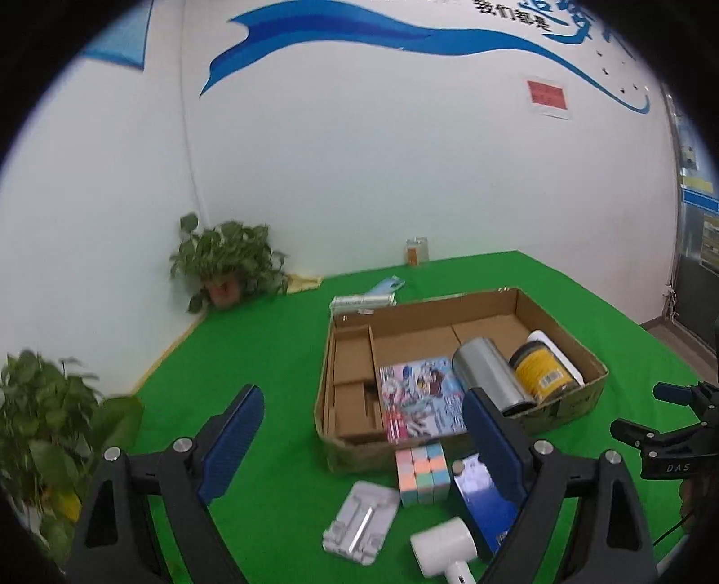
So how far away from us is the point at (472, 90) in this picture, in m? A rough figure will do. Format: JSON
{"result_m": 0.78}
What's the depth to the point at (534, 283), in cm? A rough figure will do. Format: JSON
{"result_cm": 75}
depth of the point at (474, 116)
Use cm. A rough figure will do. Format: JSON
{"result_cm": 83}
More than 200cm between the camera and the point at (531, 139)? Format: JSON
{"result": false}
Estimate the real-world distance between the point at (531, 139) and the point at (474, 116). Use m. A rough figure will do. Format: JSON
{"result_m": 0.29}
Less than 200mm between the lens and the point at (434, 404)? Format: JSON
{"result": false}
